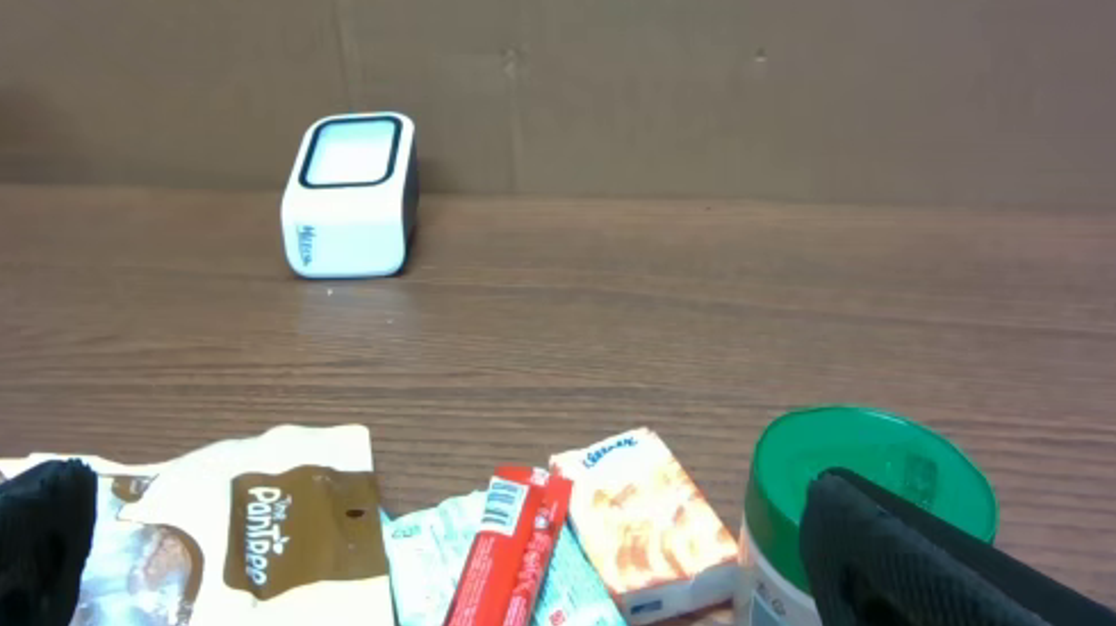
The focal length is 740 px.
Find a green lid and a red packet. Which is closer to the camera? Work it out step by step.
Green lid: pixel (864, 440), depth ≈ 23.1 cm
Red packet: pixel (527, 506), depth ≈ 29.0 cm
Comparison: 23.1 < 29.0
Closer to the camera: green lid
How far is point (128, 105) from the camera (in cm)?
75.4
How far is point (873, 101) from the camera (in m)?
0.537
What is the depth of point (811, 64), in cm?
53.9
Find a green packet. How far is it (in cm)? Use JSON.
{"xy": [424, 538], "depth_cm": 29.5}
